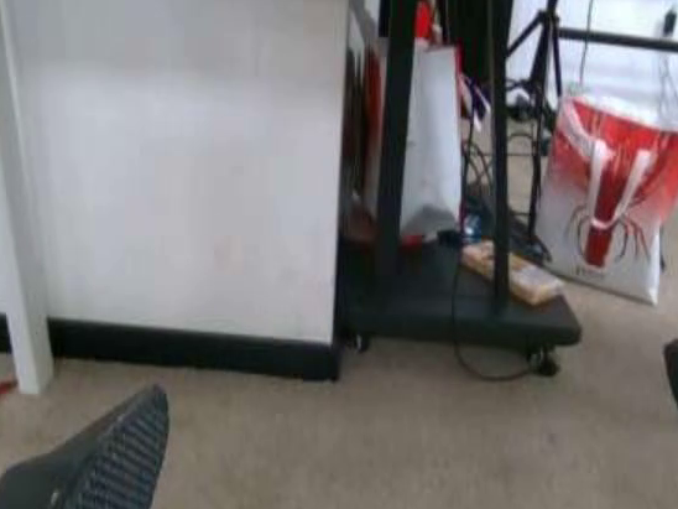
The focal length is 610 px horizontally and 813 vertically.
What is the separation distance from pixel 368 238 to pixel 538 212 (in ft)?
1.48

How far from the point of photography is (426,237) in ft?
3.91

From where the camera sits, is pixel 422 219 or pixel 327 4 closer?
pixel 327 4

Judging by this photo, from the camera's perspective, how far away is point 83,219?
88.4 centimetres

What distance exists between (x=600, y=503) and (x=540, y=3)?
2.29 m

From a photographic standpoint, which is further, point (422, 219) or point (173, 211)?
point (422, 219)

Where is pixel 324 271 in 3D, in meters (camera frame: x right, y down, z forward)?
(-0.018, 0.023, 0.902)

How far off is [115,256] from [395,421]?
0.45 metres

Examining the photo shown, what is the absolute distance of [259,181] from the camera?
865 millimetres

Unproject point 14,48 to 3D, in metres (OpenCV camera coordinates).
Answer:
(-0.422, -0.199, 0.825)

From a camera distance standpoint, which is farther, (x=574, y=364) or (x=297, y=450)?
(x=574, y=364)

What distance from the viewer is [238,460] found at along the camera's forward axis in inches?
30.74

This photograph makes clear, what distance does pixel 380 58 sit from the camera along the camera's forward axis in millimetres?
1068

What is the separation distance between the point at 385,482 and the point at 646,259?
32.13 inches

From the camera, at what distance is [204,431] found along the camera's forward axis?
81.9 centimetres

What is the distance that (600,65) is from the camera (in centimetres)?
284.5

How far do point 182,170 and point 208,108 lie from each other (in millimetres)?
76

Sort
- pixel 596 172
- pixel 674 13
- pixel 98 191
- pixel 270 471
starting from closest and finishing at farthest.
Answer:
1. pixel 270 471
2. pixel 98 191
3. pixel 596 172
4. pixel 674 13

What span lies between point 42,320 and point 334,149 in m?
0.45

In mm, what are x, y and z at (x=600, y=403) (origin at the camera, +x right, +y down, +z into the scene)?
(430, 184, 956)

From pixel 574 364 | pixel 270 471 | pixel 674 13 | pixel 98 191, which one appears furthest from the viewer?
pixel 674 13

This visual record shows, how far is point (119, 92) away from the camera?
2.746 ft

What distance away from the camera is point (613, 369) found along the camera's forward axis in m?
1.05
